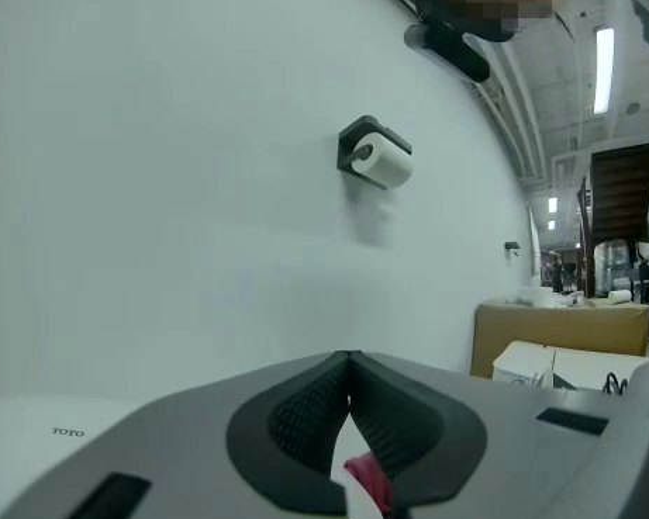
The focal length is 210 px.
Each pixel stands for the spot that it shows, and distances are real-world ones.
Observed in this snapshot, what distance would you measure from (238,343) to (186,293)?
0.367 feet

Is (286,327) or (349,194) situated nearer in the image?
(286,327)

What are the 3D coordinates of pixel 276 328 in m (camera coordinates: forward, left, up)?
(0.359, 0.083, -0.119)

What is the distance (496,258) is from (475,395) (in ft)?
5.217

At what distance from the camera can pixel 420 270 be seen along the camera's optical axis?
0.612m

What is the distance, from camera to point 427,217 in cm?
65.6

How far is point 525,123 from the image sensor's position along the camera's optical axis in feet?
4.985

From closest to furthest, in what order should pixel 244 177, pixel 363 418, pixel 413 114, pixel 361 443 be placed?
1. pixel 363 418
2. pixel 244 177
3. pixel 361 443
4. pixel 413 114

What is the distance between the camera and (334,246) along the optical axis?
0.438 m

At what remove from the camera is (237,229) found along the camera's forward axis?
1.090ft

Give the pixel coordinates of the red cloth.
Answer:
(375, 484)

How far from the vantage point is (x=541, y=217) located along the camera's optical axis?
3.553 m

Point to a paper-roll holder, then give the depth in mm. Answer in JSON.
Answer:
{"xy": [348, 149], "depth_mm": 451}

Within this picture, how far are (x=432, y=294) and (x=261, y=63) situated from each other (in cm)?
79.6

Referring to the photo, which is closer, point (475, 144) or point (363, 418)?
point (363, 418)

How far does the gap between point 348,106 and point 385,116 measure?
0.521 feet

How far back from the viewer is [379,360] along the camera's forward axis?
99mm

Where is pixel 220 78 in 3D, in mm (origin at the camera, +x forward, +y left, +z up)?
(306, 205, 337)

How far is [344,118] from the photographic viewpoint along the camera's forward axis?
0.470m
